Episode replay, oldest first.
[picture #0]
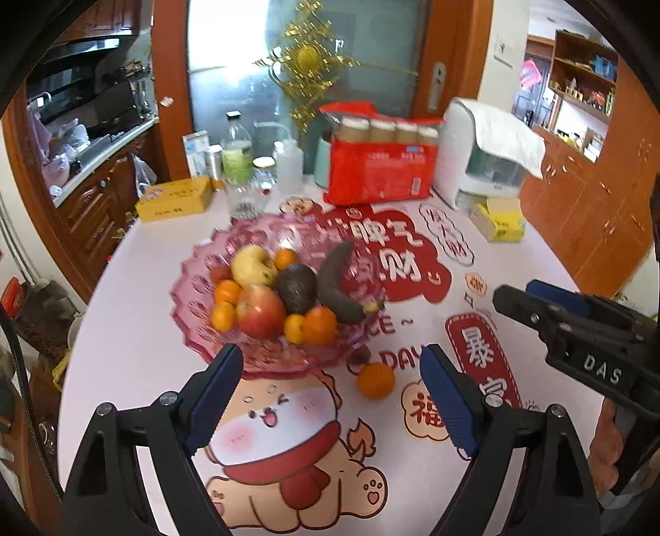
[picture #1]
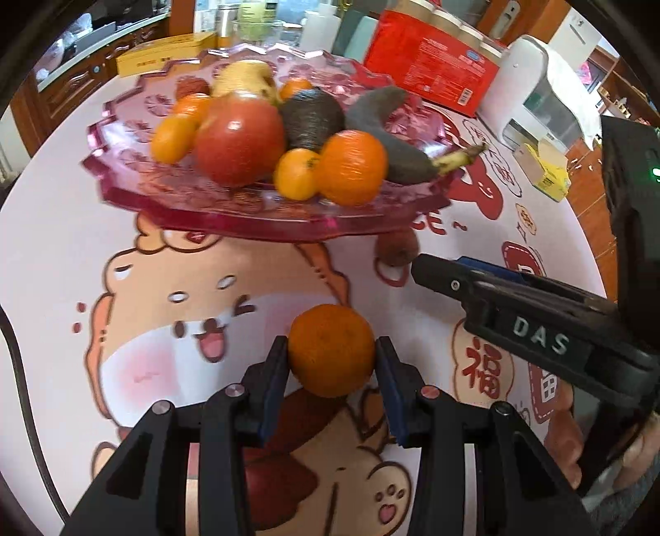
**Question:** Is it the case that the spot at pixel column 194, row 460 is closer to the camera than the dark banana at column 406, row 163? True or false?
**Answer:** True

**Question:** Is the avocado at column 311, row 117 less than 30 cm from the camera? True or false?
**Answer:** True

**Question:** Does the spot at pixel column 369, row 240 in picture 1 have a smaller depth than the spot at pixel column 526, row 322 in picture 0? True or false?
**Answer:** False

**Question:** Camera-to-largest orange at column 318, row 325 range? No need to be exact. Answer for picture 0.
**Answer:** 27 cm

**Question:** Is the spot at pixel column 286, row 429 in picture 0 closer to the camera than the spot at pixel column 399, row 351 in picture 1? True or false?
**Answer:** False

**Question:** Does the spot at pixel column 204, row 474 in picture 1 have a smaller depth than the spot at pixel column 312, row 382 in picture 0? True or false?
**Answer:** True

